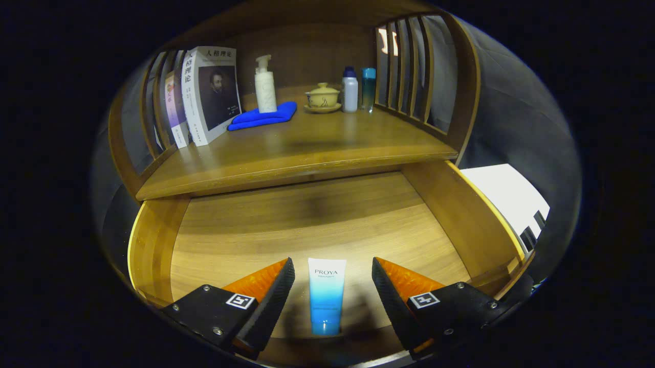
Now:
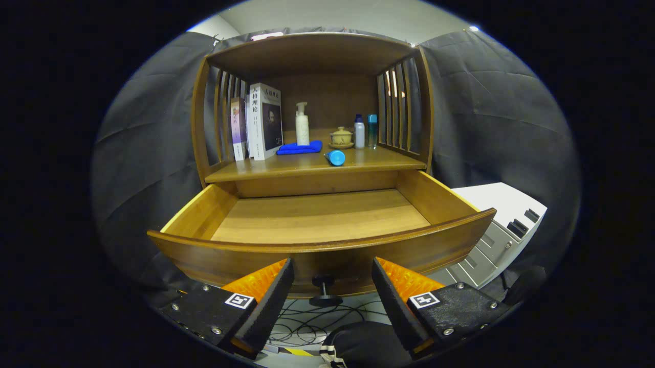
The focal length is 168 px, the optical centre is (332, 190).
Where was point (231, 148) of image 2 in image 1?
[168, 135]
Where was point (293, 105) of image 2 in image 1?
[254, 61]
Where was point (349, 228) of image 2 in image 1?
[338, 253]
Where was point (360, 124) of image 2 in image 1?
[351, 80]
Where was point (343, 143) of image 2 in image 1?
[326, 106]
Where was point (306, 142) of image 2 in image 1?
[271, 107]
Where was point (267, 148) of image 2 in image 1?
[211, 126]
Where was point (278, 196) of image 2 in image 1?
[236, 191]
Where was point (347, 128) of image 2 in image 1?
[332, 85]
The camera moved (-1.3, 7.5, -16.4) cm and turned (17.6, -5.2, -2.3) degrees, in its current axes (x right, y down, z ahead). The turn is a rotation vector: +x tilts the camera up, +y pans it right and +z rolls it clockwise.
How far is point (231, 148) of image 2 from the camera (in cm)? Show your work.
Same point in image 1: (168, 135)
Lens distortion: too large to triangulate
Estimated depth: about 44.2 cm
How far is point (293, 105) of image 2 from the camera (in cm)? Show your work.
Same point in image 1: (254, 61)
Lens distortion: too large to triangulate
Estimated depth: about 57.2 cm
